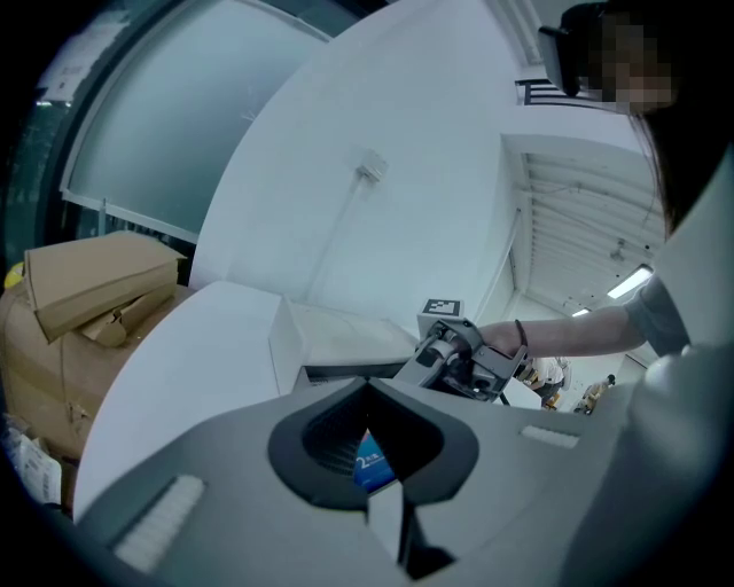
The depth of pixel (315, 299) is 58.3 cm.
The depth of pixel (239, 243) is 37.7 cm.
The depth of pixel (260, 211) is 38.3 cm.
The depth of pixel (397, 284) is 79.0 cm.
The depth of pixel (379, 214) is 59.7 cm.
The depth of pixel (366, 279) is 67.5 cm.
